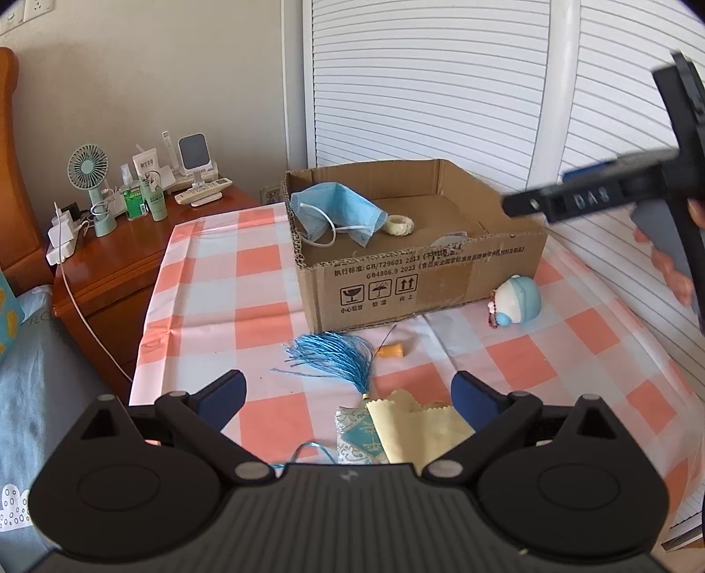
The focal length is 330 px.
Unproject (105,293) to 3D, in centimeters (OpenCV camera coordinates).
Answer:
(-43.4, -0.5, 46.8)

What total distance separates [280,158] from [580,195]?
1029 millimetres

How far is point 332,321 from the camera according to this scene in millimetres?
286

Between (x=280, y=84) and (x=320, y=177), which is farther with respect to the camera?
(x=280, y=84)

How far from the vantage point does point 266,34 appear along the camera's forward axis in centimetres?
72.6

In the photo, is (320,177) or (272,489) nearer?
(272,489)

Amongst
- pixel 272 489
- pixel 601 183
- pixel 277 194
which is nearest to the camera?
pixel 272 489

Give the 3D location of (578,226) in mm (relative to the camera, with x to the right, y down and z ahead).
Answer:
(377, -115, 435)

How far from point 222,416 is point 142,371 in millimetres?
218

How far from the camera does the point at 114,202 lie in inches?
23.43

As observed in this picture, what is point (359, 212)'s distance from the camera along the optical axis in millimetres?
372

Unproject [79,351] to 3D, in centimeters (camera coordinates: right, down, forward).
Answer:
(-54.7, 11.1, 49.4)

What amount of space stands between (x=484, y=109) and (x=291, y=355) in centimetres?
55.5

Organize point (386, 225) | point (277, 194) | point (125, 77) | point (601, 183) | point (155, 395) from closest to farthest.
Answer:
1. point (601, 183)
2. point (155, 395)
3. point (386, 225)
4. point (125, 77)
5. point (277, 194)

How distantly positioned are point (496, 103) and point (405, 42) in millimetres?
260

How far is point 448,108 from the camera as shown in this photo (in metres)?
0.570

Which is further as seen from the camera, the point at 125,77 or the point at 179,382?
the point at 125,77

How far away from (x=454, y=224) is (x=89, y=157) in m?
0.733

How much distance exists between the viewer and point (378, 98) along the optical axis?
69.8 centimetres

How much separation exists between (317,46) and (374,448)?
100.9cm

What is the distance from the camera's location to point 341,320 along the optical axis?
0.288m

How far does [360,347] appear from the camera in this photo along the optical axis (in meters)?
0.288

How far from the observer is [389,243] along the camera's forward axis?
375 millimetres
